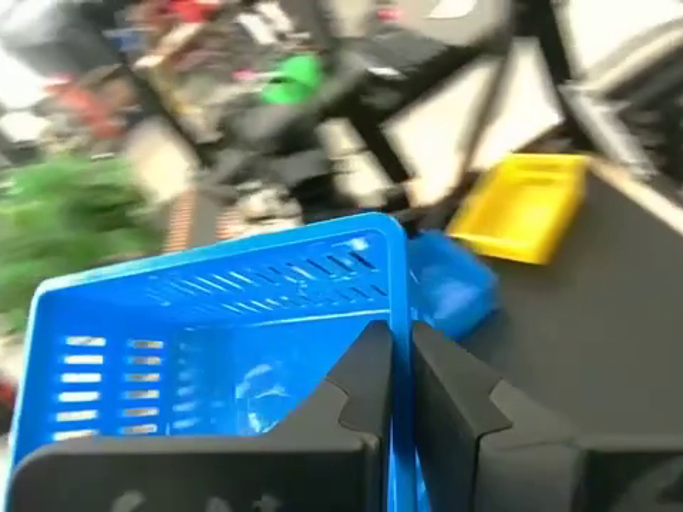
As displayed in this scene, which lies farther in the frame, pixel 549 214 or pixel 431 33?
pixel 431 33

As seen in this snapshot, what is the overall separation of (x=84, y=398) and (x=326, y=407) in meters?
0.17

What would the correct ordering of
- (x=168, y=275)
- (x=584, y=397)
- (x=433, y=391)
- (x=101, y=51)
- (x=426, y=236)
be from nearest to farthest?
1. (x=433, y=391)
2. (x=168, y=275)
3. (x=584, y=397)
4. (x=426, y=236)
5. (x=101, y=51)

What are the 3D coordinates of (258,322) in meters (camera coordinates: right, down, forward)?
(-0.035, 0.028, 0.199)

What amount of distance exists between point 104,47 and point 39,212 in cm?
58.4

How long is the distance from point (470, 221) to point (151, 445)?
0.61m

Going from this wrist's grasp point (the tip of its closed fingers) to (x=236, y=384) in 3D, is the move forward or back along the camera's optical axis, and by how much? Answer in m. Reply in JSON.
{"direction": "forward", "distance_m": 0.088}

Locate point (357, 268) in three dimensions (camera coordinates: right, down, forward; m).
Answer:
(0.005, 0.004, 0.136)

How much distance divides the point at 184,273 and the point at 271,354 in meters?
0.06

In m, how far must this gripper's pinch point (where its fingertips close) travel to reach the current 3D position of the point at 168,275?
0.09

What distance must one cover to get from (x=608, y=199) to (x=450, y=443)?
594 millimetres

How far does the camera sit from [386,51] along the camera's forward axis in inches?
39.85

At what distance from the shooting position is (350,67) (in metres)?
0.96

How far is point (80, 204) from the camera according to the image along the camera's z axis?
19.35 inches

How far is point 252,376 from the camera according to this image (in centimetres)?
19.4

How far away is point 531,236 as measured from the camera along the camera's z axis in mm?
548

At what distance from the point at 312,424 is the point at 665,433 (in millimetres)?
445

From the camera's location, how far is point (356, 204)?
452mm

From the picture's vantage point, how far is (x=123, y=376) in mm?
201

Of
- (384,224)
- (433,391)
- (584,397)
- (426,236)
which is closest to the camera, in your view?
(433,391)

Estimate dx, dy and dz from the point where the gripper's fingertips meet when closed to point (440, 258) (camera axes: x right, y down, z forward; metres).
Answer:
(0.122, -0.017, 0.517)

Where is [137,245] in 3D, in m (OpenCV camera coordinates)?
(-0.229, -0.012, 0.524)

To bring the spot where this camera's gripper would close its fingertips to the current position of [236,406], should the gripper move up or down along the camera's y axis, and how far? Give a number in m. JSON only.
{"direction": "down", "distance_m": 0.043}

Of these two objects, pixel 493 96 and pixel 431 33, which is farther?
pixel 431 33

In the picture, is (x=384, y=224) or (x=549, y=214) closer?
(x=384, y=224)

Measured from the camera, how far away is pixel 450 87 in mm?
941

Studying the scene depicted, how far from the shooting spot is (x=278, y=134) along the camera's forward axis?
0.45 m
